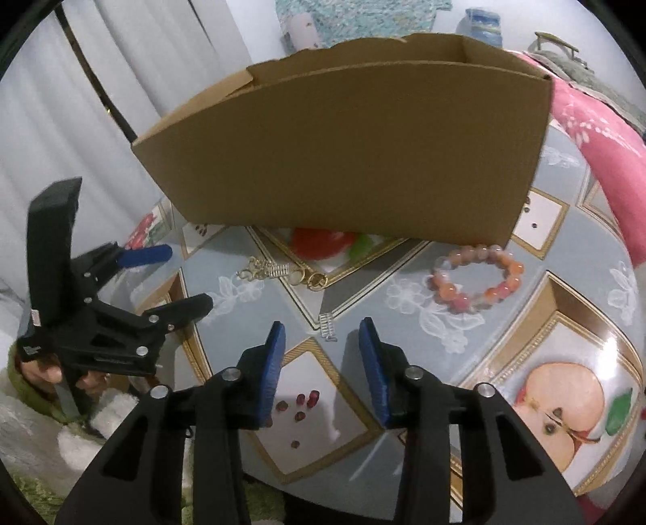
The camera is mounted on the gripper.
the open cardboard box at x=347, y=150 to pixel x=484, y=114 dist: 3 inches.
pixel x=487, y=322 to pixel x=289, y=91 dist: 6 inches.
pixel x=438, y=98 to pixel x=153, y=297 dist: 10 inches.
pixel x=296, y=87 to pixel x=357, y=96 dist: 1 inch.
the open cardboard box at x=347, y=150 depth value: 4 inches.
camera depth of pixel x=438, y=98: 3 inches.
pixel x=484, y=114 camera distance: 3 inches.
